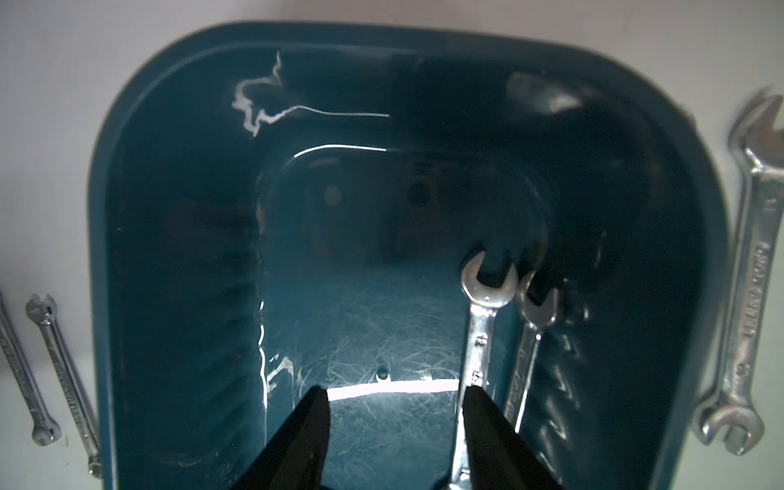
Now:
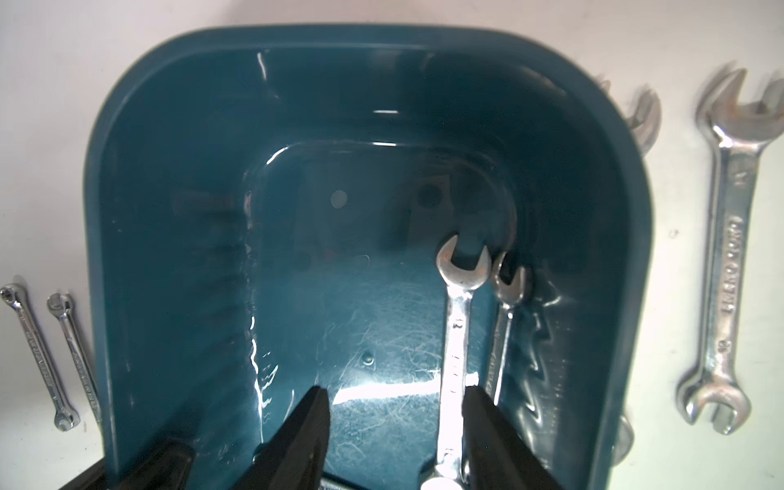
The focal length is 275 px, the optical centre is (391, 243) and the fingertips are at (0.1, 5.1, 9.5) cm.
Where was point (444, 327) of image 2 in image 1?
[465, 344]
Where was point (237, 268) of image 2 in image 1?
[246, 277]
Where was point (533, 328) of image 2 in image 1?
[561, 350]
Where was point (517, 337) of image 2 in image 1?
[543, 358]
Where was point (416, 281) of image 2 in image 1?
[437, 296]
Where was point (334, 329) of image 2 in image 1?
[348, 343]
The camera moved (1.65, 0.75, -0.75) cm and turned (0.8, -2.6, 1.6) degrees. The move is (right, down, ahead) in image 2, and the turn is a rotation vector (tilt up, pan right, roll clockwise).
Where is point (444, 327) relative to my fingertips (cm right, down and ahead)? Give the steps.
Same point in image 1: (465, 344)
Lens distortion: small
With the camera's turn undone = (465, 344) rotated by (-0.8, 2.6, -1.6) degrees = (482, 347)
Disparity in x = 482 − 444 = 38 px
Pixels from centre = 482 − 391 = 91 px
Depth = (focal length × move right − pixels from centre × move ahead) ÷ disparity = (275 × 1.65 − 91 × (-0.75)) ÷ 38 = (453.75 − (-68.25)) ÷ 38 = 522 ÷ 38 = 13.7 cm
Right of the camera ≈ 2.7 cm
Down from the camera ≈ 3.9 cm
Offset = (right, down, depth) − fingertips = (2.7, 3.9, 13.7) − (0.1, 5.1, 9.5) = (2.6, -1.2, 4.2) cm
If I closed now, would that point be between the fingertips? no
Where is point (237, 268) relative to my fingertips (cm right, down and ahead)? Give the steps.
Same point in image 1: (246, 277)
Lens distortion: small
With the camera's turn undone = (246, 277) rotated by (-0.8, 2.6, -1.6) degrees = (262, 284)
Disparity in x = 262 − 237 = 25 px
Pixels from centre = 262 − 391 = -129 px
Depth = (focal length × move right − pixels from centre × move ahead) ÷ disparity = (275 × 1.65 − (-129) × (-0.75)) ÷ 25 = (453.75 − 96.75) ÷ 25 = 357 ÷ 25 = 14.3 cm
Right of the camera = (x − centre x) × depth ÷ focal length = (237 − 391) × 14.3 ÷ 275 = -8.0 cm
Down from the camera = (y − centre y) × depth ÷ focal length = (268 − 243) × 14.3 ÷ 275 = 1.3 cm
Offset = (right, down, depth) − fingertips = (-8.0, 1.3, 14.3) − (0.1, 5.1, 9.5) = (-8.1, -3.8, 4.8) cm
If I closed now, would that point be between the fingertips? no
